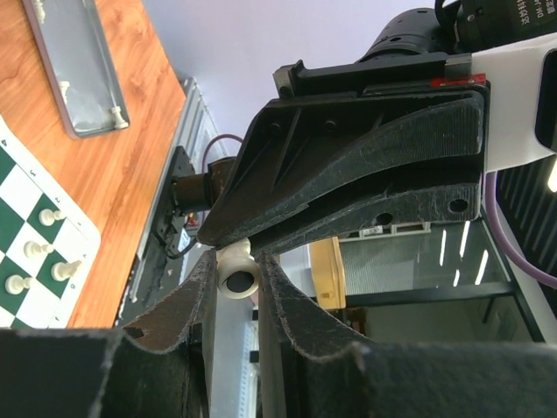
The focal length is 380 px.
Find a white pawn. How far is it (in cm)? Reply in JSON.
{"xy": [48, 216], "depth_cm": 36.2}
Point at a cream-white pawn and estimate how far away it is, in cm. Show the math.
Position in the image: (35, 249)
Edge pixels: (24, 249), (53, 249)
Span in the image = 53 - 24 = 29 px
Actual span: about 2.5 cm
Depth = focal length * actual span / span in the image = 380 * 2.5 / 29 = 32.8 cm
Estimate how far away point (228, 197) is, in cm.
17.6
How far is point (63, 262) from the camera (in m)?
0.377
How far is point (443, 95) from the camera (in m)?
0.146
